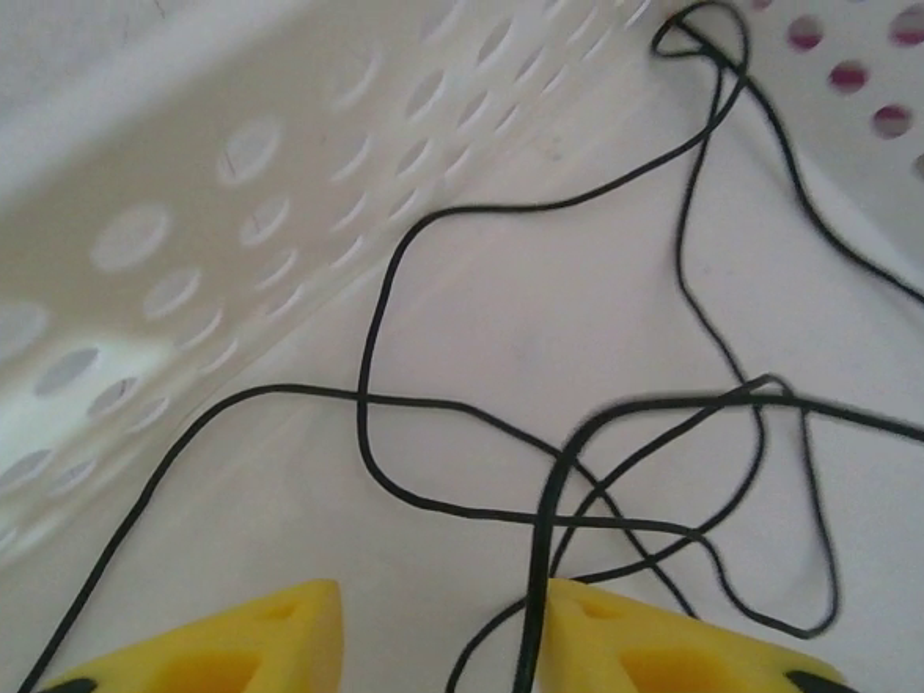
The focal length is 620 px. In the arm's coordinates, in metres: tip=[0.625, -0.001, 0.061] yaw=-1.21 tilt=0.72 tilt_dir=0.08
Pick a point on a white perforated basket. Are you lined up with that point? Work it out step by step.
White perforated basket: pixel (175, 236)
Where the gripper would land if lowered straight down: (400, 591)
Error right in the image ≈ -0.037 m
Error up in the image ≈ 0.044 m
Image right, in the arm's axes = (cos(yaw), sin(yaw)) = (cos(-1.21), sin(-1.21)) = (0.353, -0.936)
Image up, in the arm's axes = (-sin(yaw), cos(yaw)) = (0.936, 0.353)
Move = error right × image right + error up × image up = -0.037 × (0.353, -0.936) + 0.044 × (0.936, 0.353) = (0.028, 0.050) m
New position = tip + move = (0.625, -0.001) + (0.028, 0.050) = (0.653, 0.049) m
Length of the move = √(0.028² + 0.050²) = 0.057 m
Lined up (within 0.02 m)? 0.057 ≥ 0.02, so no
